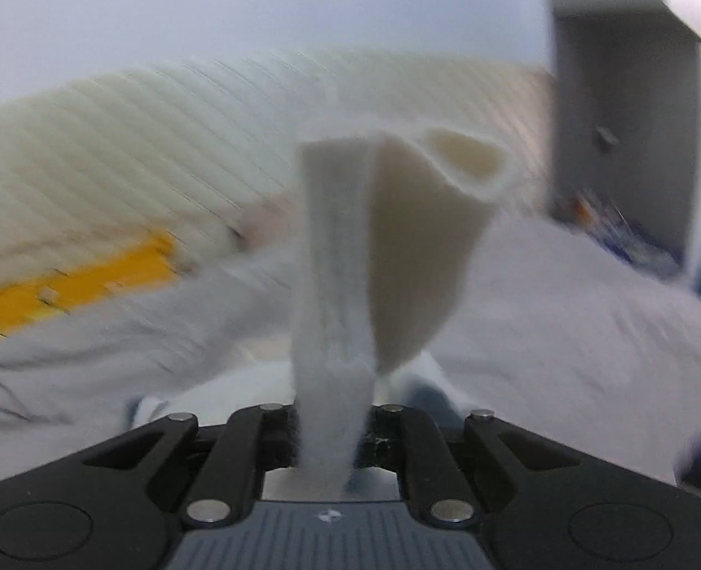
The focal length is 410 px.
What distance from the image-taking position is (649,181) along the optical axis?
1.219 meters

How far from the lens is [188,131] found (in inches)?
32.26

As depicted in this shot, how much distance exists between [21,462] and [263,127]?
81.3 centimetres

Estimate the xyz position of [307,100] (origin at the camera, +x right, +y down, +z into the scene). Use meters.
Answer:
(-0.099, -0.435, 0.902)

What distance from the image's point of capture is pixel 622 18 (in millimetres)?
905

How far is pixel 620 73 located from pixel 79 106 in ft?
5.823

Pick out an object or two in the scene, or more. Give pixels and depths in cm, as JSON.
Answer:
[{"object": "yellow cloth", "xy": [57, 288], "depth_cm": 69.4}]

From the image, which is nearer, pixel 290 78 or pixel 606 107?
pixel 290 78

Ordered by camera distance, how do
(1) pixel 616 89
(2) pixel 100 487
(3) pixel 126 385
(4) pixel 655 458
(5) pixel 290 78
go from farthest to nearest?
(1) pixel 616 89 > (5) pixel 290 78 > (3) pixel 126 385 > (4) pixel 655 458 > (2) pixel 100 487

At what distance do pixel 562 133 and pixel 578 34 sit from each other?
16.53 inches

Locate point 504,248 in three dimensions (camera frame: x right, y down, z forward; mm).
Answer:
(327, -78, 836)

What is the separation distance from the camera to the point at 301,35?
0.896m

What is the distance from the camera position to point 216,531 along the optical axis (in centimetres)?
5.3

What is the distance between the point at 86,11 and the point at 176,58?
0.948 ft

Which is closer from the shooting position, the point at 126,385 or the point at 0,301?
the point at 126,385

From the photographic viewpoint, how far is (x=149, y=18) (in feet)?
2.431

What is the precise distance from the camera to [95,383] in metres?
0.506

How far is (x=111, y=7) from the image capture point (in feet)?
2.264
